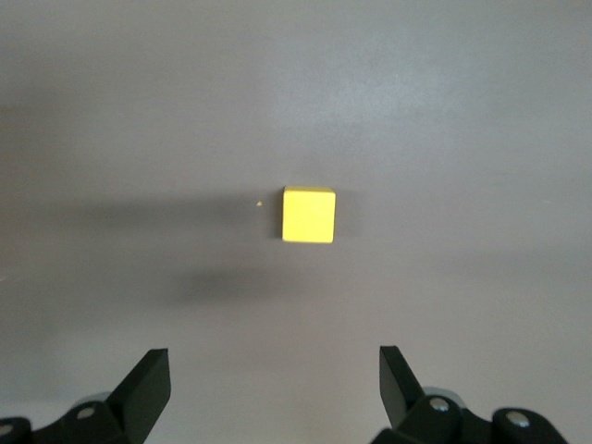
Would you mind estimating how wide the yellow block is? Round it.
5 centimeters
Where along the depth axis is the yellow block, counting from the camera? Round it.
34 centimeters
